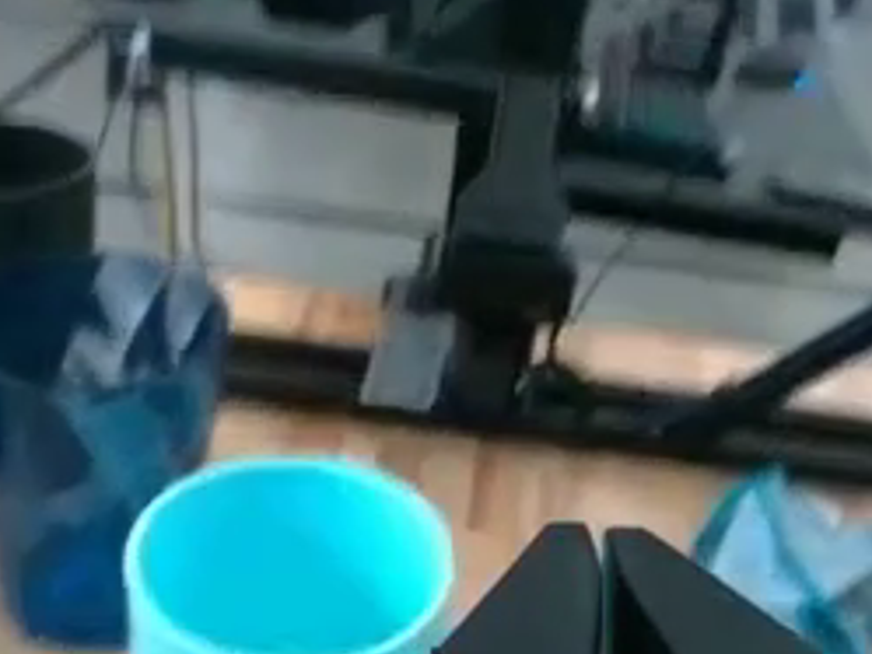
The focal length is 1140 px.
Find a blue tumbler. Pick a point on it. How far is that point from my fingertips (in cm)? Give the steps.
Where the fingertips would meet: pixel (601, 574), depth ≈ 11.0 cm
Blue tumbler: pixel (78, 340), depth ≈ 37.9 cm
Ahead = object depth - fingertip depth = 37.9 - 11.0 = 26.9 cm
Right of the fingertips ≈ -15.0 cm
Down from the fingertips ≈ -3.1 cm
Straight-line distance = √(ahead² + right² + down²) = √(26.9² + (-15.0)² + (-3.1)²) = 31.0 cm
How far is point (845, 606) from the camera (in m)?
0.650
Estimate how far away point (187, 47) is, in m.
1.008
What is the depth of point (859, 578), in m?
0.662
